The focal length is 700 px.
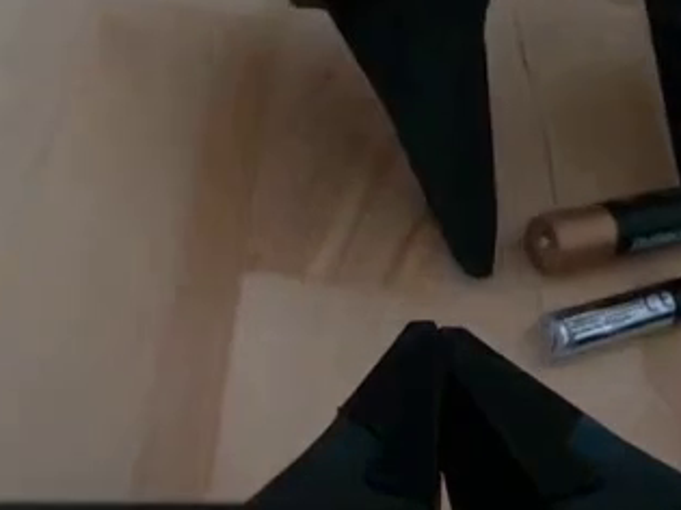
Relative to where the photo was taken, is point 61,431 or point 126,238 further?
point 126,238

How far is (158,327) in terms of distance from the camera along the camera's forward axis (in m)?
0.145

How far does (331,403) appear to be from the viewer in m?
0.142

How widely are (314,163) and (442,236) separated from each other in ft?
0.117

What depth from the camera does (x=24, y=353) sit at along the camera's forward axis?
5.44 inches

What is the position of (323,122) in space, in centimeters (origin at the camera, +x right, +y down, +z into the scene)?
(-0.4, -3.4, 17.8)

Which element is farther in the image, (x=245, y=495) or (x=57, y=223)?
(x=57, y=223)

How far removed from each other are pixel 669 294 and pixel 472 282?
47 millimetres

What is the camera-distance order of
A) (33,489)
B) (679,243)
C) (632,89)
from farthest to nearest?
(632,89) > (679,243) > (33,489)

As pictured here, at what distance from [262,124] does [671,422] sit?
4.63 inches

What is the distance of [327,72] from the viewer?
18.7cm

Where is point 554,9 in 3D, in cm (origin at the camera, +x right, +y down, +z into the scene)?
(6.8, -7.7, 21.5)

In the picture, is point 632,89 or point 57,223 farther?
point 632,89

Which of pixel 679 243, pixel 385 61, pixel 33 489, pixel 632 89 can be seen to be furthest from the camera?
pixel 632 89

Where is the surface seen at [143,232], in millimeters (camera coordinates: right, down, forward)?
(-43, -5, 155)

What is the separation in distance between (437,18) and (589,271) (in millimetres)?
73

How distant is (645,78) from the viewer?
8.10 inches

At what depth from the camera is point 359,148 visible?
0.176 m

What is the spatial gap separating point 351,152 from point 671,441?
0.099 metres

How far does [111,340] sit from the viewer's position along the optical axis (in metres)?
0.142

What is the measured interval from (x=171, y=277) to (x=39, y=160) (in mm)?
42

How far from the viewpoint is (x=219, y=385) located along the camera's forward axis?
141 millimetres

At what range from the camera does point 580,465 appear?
2.48 inches
